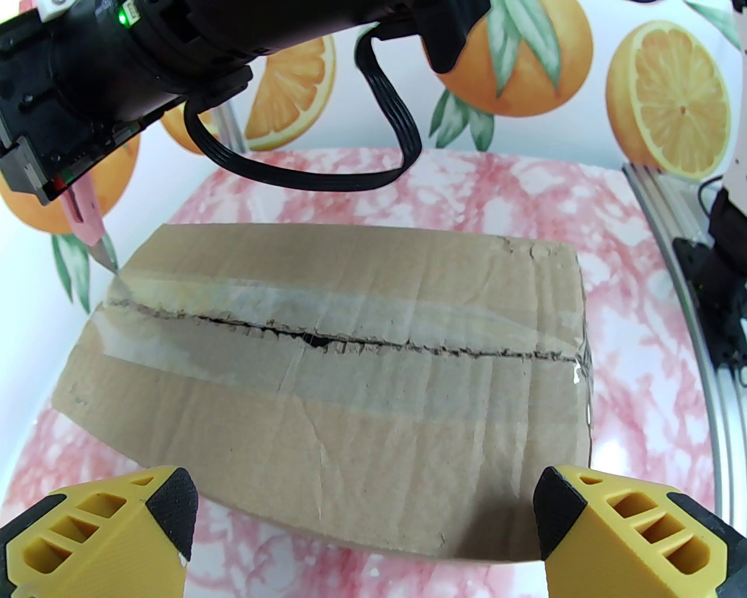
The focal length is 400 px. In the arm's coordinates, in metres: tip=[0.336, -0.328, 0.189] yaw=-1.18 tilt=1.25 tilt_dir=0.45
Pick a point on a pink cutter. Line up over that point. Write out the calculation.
Pink cutter: pixel (88, 219)
Where the gripper would land: (357, 504)
Offset right in the image ≈ -0.121 m
Offset up in the image ≈ 0.106 m
Image right, in the arm's axes = (cos(yaw), sin(yaw)) = (cos(-1.18), sin(-1.18)) = (0.381, -0.925)
Image up, in the arm's axes = (-sin(yaw), cos(yaw)) = (0.925, 0.381)
Move = offset right * image right + offset up * image up = -0.121 * (0.381, -0.925) + 0.106 * (0.925, 0.381) = (0.052, 0.152) m
Goal = tip + move = (0.336, -0.328) + (0.052, 0.152) = (0.388, -0.176) m
Distance to move = sqrt(0.052^2 + 0.152^2) = 0.161 m
Lined up already (within 0.02 m)? 0.161 >= 0.02, so no
